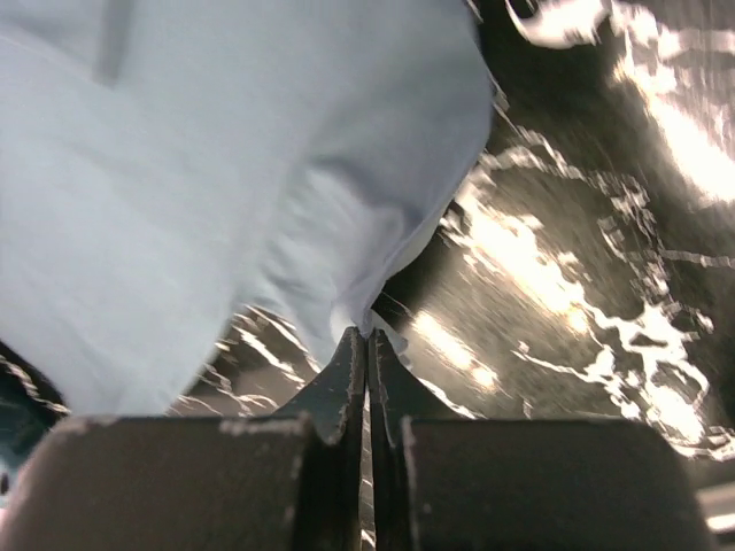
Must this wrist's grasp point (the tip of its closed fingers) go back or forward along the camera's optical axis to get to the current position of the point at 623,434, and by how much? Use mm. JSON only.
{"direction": "back", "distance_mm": 116}

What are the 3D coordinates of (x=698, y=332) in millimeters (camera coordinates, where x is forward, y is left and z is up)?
(219, -161, -26)

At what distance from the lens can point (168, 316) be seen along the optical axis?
1.253 ft

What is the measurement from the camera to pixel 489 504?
30 mm

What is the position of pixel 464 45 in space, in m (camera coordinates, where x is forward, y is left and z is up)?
(0.192, -0.040, 0.101)

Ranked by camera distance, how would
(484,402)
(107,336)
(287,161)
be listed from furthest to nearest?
(107,336)
(484,402)
(287,161)

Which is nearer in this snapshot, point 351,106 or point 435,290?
point 351,106

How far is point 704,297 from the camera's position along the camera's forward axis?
209 millimetres

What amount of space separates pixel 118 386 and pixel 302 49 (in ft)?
1.409

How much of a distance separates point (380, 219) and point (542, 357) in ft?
0.404

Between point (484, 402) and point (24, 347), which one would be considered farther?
point (24, 347)

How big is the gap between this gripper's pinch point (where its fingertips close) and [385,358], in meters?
0.036

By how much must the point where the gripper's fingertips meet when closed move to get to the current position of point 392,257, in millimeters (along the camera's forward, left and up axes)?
(112, -13, 33)

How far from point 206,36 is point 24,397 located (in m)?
0.611

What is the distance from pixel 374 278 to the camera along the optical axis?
0.901ft

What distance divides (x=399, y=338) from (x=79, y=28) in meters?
0.269

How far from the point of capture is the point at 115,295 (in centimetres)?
39.7

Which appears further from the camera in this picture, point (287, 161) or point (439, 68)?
point (287, 161)

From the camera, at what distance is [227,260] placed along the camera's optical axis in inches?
12.51

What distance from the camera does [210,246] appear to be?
31.7 centimetres

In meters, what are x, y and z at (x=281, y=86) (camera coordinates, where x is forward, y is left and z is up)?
(0.234, 0.047, 0.101)

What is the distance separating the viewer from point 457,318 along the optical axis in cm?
26.8

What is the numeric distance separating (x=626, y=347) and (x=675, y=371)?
0.028m

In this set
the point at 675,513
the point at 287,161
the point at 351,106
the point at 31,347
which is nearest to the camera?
the point at 675,513

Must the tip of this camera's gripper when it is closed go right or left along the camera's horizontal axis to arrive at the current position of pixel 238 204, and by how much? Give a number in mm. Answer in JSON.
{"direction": "left", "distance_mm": 84}

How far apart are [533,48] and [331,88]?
0.096m

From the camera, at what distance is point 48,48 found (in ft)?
0.918
